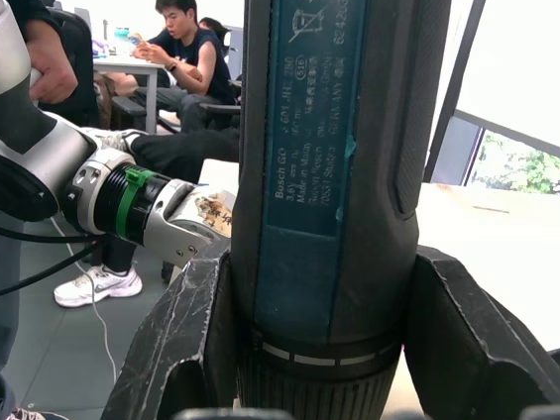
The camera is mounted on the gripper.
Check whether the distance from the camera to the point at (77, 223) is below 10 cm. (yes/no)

no

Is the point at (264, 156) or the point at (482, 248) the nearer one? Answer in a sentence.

Checking the point at (264, 156) against the point at (482, 248), the one with less depth is the point at (264, 156).

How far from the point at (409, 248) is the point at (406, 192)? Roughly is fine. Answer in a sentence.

Between the point at (406, 192) and the point at (409, 248), the distance is 1 cm.

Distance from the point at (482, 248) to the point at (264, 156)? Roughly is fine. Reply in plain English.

Straight-line distance, the point at (264, 156) to the point at (482, 248): 46 cm.

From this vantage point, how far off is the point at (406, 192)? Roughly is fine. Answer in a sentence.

The point at (406, 192) lies at roughly 7 cm from the camera.

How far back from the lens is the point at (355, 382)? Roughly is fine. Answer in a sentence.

Relative to the camera, the point at (355, 382) sits at a depth of 8 cm.

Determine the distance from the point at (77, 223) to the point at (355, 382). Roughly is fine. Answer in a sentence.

Going straight from the point at (77, 223) to the point at (355, 382) covers 25 cm.

